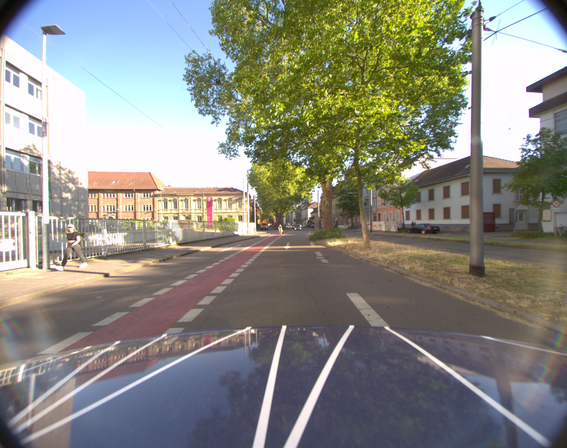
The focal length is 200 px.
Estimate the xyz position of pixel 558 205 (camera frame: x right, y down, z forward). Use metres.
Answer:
(21.88, -1.65, 15.92)

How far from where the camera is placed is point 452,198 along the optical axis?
29.6m

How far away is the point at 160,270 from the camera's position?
8140 mm

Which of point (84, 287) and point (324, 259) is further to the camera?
point (324, 259)

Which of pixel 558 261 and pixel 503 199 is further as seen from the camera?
pixel 503 199

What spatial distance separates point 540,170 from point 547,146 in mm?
5831

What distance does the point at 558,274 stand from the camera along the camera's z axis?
251 inches

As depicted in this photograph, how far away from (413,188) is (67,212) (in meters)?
51.2

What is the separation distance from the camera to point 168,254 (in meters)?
12.0

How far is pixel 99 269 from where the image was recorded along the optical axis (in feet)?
26.2

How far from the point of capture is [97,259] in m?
9.39

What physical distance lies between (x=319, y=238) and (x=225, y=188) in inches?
1848

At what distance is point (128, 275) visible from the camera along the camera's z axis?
7.46 meters

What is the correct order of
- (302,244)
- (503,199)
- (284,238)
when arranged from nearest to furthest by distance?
(302,244)
(284,238)
(503,199)

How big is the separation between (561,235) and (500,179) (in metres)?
13.8

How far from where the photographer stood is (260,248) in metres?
14.6

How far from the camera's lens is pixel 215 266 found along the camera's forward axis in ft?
27.7

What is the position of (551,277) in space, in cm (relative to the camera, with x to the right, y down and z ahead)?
(714, 136, 533)

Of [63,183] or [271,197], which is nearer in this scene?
[63,183]

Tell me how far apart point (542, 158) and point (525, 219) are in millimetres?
16237

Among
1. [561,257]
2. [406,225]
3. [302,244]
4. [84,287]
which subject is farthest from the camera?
[406,225]

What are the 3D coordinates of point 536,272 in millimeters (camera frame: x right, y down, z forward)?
(7602, 1387, 6022)

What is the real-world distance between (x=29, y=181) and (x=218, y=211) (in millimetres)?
33553
